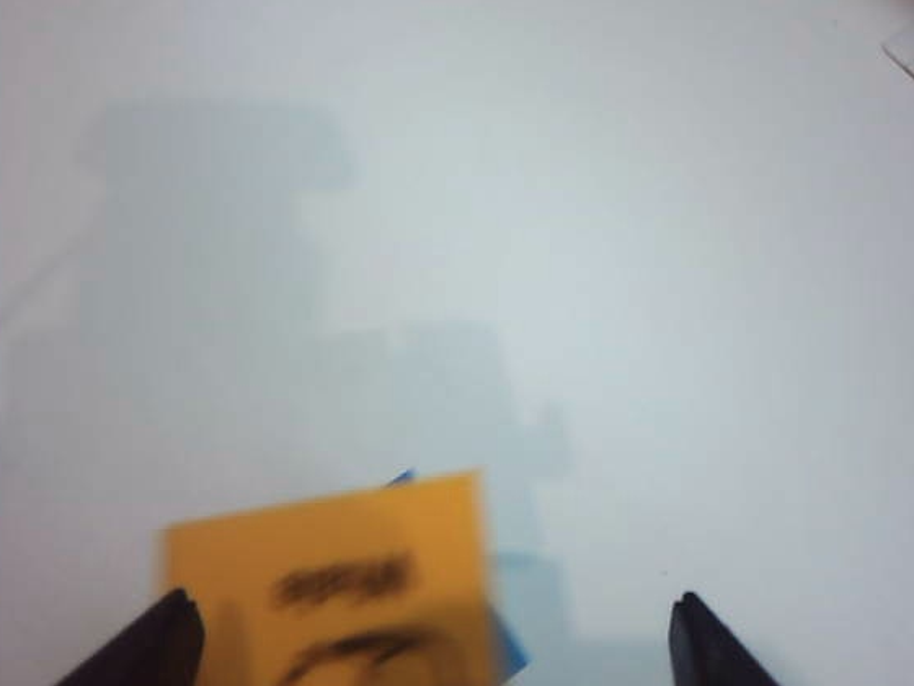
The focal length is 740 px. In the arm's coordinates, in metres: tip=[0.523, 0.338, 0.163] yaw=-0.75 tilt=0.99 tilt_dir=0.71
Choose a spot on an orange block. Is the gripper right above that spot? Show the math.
Orange block: pixel (343, 603)
Going straight down, the gripper lands at: (427, 627)
Error right in the image: about -0.013 m
Error up in the image: about 0.003 m
Image right, in the arm's axes = (cos(yaw), sin(yaw)) = (cos(-0.75), sin(-0.75)) = (0.732, -0.682)
Image up, in the arm's axes = (-sin(yaw), cos(yaw)) = (0.682, 0.732)
Move = error right * image right + error up * image up = -0.013 * (0.732, -0.682) + 0.003 * (0.682, 0.732) = (-0.007, 0.011) m
Target = tip + move = (0.523, 0.338) + (-0.007, 0.011) = (0.516, 0.349) m
Distance to move = sqrt((-0.007)^2 + 0.011^2) = 0.013 m
Lined up (within 0.02 m)? 0.013 < 0.02, so yes
